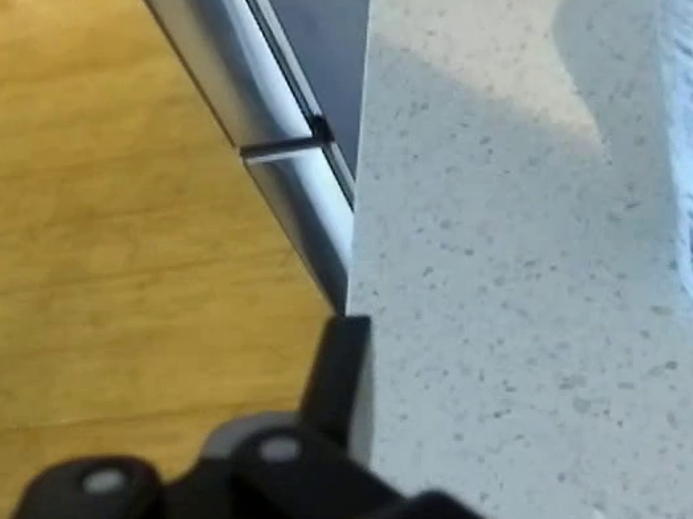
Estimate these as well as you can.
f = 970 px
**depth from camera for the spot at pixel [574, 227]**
316 millimetres

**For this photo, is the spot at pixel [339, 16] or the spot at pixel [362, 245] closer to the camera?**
the spot at pixel [362, 245]

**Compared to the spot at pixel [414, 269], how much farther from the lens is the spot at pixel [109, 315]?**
1180 millimetres

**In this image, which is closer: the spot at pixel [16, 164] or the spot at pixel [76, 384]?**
the spot at pixel [76, 384]

